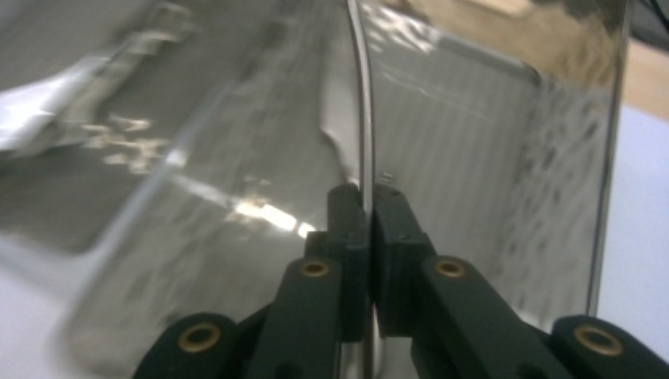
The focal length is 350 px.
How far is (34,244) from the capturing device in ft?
0.599

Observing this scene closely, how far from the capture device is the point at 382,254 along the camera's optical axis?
7.9cm

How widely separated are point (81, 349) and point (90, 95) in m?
0.147

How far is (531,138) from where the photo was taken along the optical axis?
224 millimetres

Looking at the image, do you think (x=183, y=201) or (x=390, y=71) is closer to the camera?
(x=183, y=201)

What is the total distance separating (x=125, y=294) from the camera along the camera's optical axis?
178mm

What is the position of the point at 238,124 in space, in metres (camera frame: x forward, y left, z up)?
(0.218, 0.060, 0.041)

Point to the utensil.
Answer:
[360,92]

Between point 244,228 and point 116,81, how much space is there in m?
0.129

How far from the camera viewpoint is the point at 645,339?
19.8 cm

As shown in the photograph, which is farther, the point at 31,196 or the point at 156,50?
the point at 156,50

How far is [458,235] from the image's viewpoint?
0.204 metres

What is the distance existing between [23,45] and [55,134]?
0.239 feet

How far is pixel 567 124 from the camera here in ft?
0.615

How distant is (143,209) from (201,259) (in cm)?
4.5

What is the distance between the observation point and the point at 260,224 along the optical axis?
0.197 meters

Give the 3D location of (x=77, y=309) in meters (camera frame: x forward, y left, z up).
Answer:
(0.174, 0.130, -0.060)

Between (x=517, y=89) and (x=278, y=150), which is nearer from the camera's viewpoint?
(x=278, y=150)
